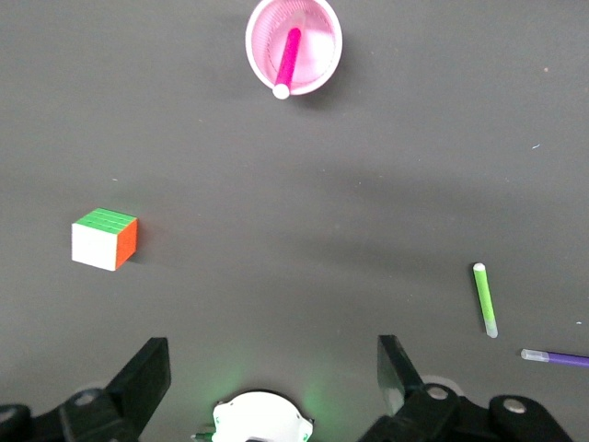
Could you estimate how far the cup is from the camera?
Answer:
40 centimetres
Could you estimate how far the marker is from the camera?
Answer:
34 centimetres
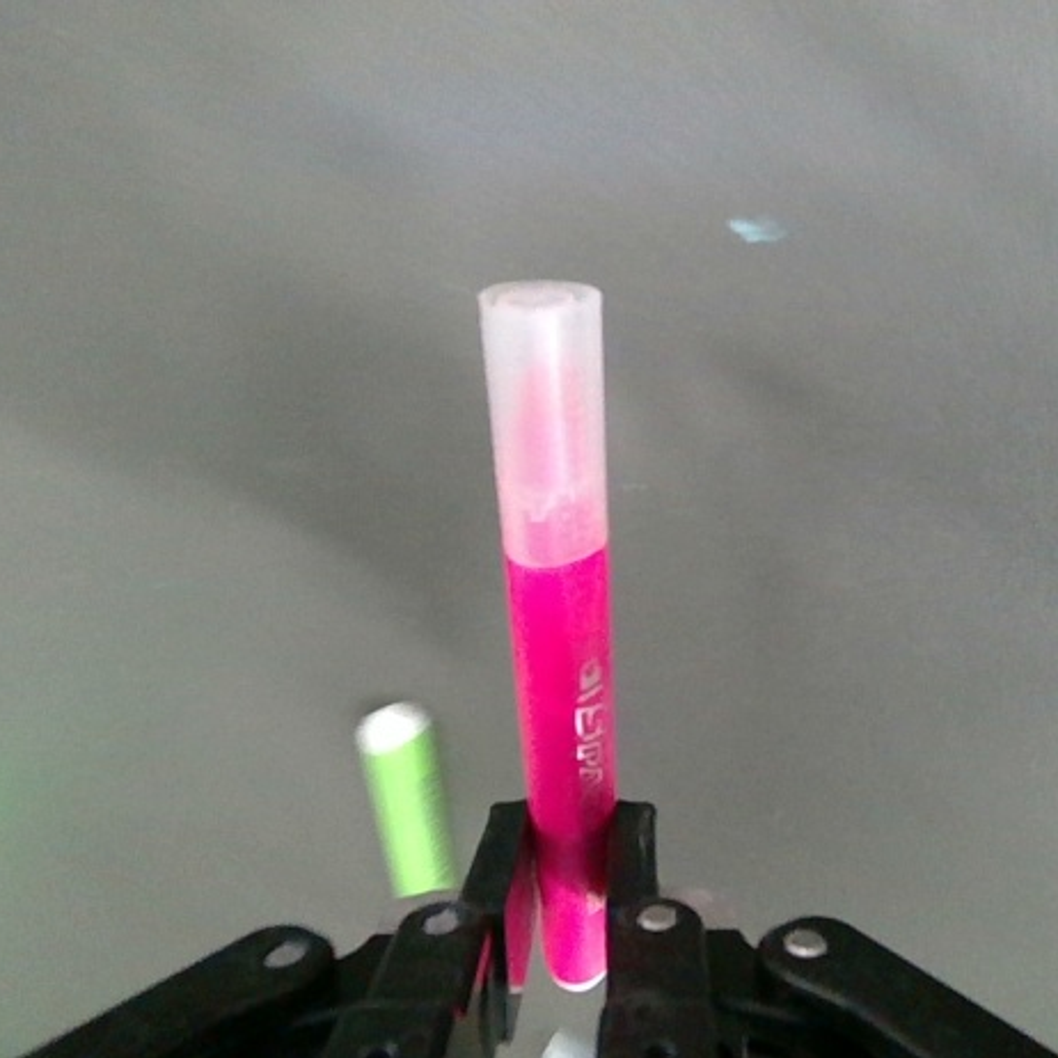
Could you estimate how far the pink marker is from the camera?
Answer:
13 centimetres
